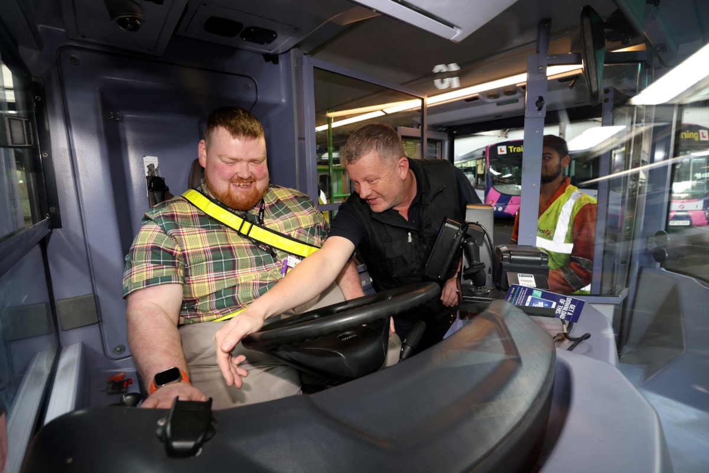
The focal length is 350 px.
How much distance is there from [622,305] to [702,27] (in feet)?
6.27

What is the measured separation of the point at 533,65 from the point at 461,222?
1737 mm

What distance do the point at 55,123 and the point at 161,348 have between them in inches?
57.6

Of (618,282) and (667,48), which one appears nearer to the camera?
(667,48)

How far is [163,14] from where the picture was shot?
1681 millimetres

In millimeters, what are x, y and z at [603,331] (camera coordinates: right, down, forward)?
(843, 323, 1186)

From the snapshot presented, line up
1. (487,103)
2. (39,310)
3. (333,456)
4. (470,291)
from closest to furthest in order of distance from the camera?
(333,456) < (470,291) < (39,310) < (487,103)

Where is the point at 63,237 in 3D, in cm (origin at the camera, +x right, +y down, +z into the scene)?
(-162, 0, 194)

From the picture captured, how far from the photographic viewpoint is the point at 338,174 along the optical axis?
4.18 m

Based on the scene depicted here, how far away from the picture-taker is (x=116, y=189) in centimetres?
211

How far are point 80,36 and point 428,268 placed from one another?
214 centimetres

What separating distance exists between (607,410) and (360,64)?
150 inches

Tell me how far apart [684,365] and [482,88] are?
3.81 metres

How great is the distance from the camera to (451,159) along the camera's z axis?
8117 millimetres

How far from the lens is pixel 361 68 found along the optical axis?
3893 mm

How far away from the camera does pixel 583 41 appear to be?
6.73 ft

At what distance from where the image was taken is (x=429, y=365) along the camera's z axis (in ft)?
2.34

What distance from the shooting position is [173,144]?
7.59 feet

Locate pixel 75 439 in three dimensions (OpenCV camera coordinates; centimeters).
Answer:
(-36, 26, 45)

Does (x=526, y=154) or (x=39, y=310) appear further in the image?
(x=526, y=154)

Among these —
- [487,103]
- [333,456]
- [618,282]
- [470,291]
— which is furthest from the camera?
[487,103]

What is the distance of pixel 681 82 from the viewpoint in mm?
2219

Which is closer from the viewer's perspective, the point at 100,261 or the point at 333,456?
the point at 333,456
